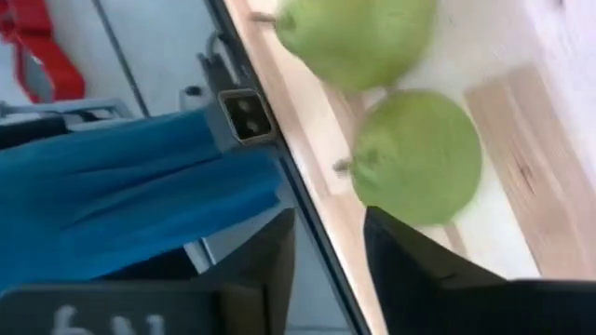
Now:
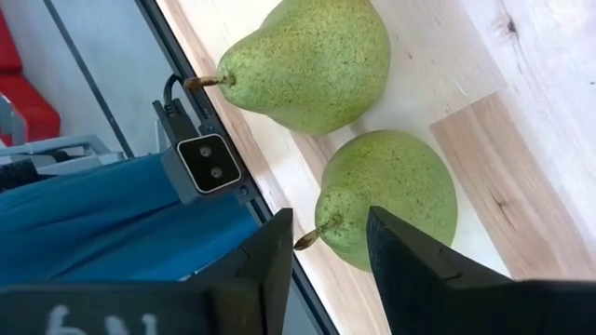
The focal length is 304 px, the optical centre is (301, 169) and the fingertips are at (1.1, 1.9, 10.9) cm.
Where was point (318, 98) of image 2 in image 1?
[362, 49]
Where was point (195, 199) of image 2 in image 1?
[232, 148]
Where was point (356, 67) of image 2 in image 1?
[401, 21]
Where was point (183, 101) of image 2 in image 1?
[224, 57]
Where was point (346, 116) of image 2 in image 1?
[384, 73]
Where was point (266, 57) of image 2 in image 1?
[323, 3]
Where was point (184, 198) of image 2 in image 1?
[222, 147]
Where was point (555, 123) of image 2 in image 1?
[588, 93]
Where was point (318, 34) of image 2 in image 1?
out of view
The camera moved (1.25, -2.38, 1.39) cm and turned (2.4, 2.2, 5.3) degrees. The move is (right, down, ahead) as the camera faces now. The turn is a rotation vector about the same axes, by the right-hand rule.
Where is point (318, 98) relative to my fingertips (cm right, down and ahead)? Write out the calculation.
Same point in image 1: (362, 49)
Lens distortion: small
Corrected for the turn = (362, 49) rotated by (-2.4, -2.2, -5.3) degrees = (339, 60)
Disparity in y = 60 - 98 = -38 px
Pixels from centre = 60 - 169 = -109 px
Depth = (focal length * move down - pixels from centre * move ahead) / disparity = (304 * (-2.38) - (-109) * 1.39) / (-38) = (-723.52 - (-151.51)) / (-38) = -572.01 / (-38) = 15.1 cm
Right of the camera = (x - centre x) * depth / focal length = (318 - 301) * 15.1 / 304 = 0.8 cm
Down from the camera = (y - centre y) * depth / focal length = (98 - 169) * 15.1 / 304 = -3.5 cm
From the fingertips = (right, down, depth) - fingertips = (0.8, -3.5, 15.1) - (1.1, 1.9, 10.9) = (-0.3, -5.4, 4.2) cm
Would the fingertips close on that exact spot? no
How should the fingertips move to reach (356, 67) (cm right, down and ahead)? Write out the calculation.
Same point in image 1: (401, 21)
Lens distortion: small
Corrected for the turn = (401, 21) rotated by (-2.4, -2.2, -5.3) degrees = (373, 30)
Disparity in y = 30 - 67 = -37 px
Pixels from centre = 30 - 169 = -139 px
Depth = (focal length * move down - pixels from centre * move ahead) / disparity = (304 * (-2.38) - (-139) * 1.39) / (-37) = (-723.52 - (-193.21)) / (-37) = -530.31 / (-37) = 14.3 cm
Right of the camera = (x - centre x) * depth / focal length = (356 - 301) * 14.3 / 304 = 2.6 cm
Down from the camera = (y - centre y) * depth / focal length = (67 - 169) * 14.3 / 304 = -4.8 cm
From the fingertips = (right, down, depth) - fingertips = (2.6, -4.8, 14.3) - (1.1, 1.9, 10.9) = (1.5, -6.7, 3.4) cm
Would the fingertips close on that exact spot? no
